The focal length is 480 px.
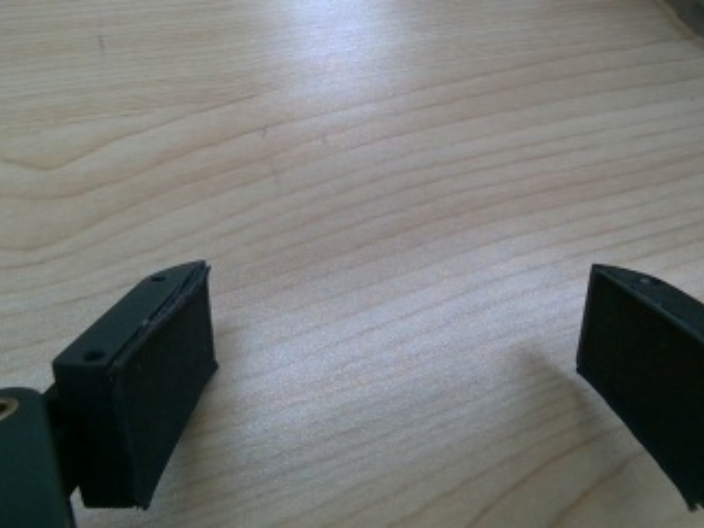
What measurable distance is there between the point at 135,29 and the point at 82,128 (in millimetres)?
44

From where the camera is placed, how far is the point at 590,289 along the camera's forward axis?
0.266ft

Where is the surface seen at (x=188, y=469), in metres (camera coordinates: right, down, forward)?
(-0.032, 0.040, 0.093)

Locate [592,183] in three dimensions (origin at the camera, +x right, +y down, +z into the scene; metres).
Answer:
(0.067, -0.022, 0.132)

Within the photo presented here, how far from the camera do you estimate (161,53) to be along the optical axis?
149 millimetres

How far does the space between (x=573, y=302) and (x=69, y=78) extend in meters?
0.155

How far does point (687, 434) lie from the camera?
0.061 meters

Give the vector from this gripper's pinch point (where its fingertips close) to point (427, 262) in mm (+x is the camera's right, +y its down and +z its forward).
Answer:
(8, -8, 4)

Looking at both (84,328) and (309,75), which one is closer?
(84,328)

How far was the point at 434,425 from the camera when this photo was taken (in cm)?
9.9

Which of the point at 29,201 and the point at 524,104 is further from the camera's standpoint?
the point at 524,104

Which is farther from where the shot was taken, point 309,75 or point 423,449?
point 309,75

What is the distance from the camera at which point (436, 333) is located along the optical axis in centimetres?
10.9

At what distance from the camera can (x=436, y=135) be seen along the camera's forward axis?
138mm

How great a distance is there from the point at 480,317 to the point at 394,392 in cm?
2.7

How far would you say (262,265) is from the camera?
11.5cm

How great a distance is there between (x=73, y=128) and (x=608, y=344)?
0.141 meters

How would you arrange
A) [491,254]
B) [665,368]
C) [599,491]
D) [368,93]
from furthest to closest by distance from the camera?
[368,93], [491,254], [599,491], [665,368]

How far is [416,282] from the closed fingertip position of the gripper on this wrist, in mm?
6

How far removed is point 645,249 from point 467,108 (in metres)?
0.063

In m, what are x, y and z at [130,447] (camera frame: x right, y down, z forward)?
(-0.029, 0.024, 0.062)

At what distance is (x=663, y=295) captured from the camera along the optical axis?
0.070m

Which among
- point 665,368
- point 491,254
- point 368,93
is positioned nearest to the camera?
point 665,368

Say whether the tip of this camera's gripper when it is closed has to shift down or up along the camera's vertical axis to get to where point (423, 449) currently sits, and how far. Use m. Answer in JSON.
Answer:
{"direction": "down", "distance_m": 0.030}

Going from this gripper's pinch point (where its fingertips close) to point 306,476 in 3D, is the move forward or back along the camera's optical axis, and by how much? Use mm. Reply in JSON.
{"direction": "back", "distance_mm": 20}

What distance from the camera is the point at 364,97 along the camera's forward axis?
0.144 meters

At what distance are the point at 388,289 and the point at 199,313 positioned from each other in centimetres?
4.6
